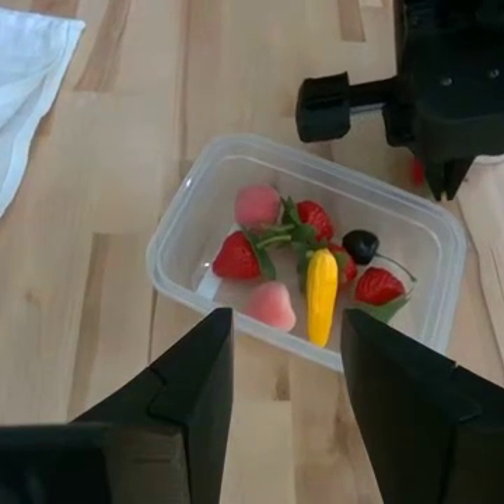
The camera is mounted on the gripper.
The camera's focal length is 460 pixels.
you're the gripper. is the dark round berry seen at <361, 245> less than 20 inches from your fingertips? Yes.
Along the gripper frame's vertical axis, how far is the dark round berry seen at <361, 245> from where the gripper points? Down: 1.9 inches.
